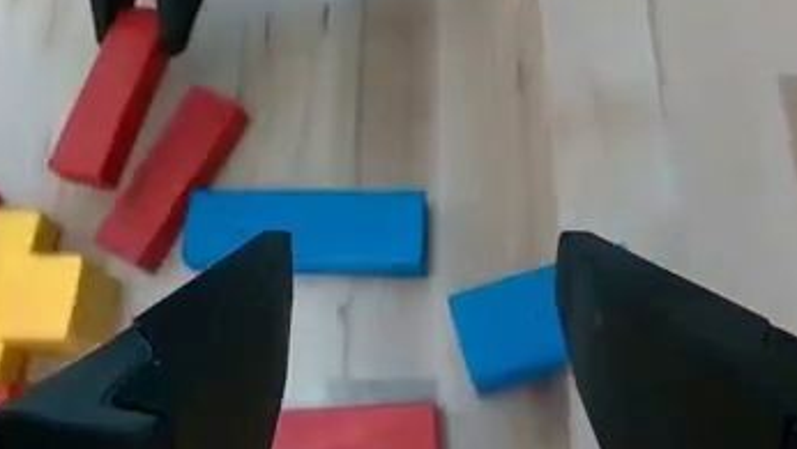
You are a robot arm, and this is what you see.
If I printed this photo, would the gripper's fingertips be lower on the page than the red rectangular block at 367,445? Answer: No
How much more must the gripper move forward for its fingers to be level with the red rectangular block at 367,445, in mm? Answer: ~94 mm
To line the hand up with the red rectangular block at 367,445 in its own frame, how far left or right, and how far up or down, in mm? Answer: 9 mm to the left / 119 mm down
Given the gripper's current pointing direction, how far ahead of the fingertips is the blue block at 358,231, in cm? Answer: ~14.7 cm
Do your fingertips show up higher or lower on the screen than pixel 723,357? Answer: Higher
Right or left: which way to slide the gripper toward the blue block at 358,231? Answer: Left
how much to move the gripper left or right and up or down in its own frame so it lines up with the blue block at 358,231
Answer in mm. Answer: 12 mm to the left / 69 mm down
